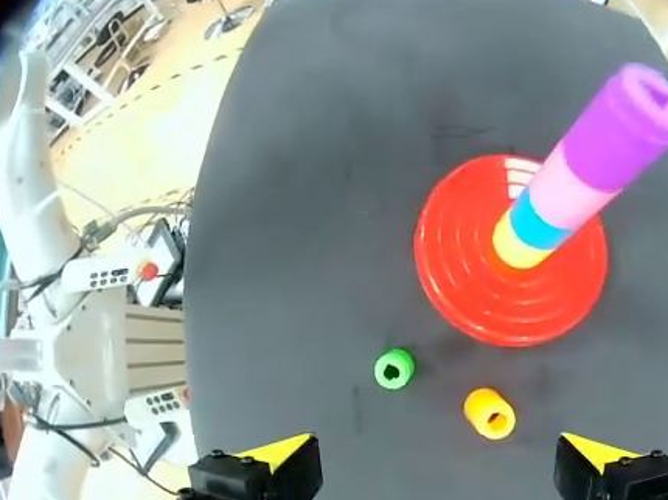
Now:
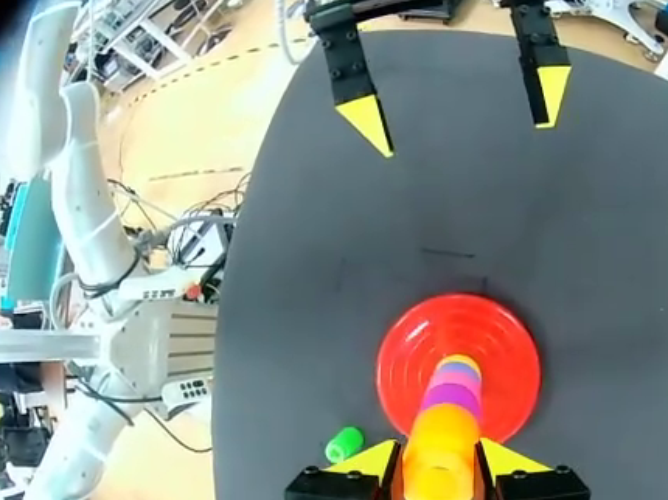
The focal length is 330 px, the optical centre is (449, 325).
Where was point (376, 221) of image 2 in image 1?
[377, 116]
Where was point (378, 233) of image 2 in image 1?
[381, 126]
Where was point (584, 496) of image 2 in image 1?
on the gripper
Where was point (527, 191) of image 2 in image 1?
[522, 79]
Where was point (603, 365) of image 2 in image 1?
[643, 219]
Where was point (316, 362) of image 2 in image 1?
[327, 279]
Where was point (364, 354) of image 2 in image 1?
[391, 250]
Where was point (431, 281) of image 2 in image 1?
[453, 159]
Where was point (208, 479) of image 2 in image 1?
out of view
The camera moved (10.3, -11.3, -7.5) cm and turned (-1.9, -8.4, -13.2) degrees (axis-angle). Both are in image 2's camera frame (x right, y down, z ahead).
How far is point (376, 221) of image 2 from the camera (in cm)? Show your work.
Match in image 1: (377, 116)
Lens distortion: too large to triangulate
Estimated depth ≈ 35.8 cm
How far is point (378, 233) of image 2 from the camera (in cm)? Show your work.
Match in image 1: (381, 126)
Lens distortion: too large to triangulate
Estimated depth ≈ 35.7 cm
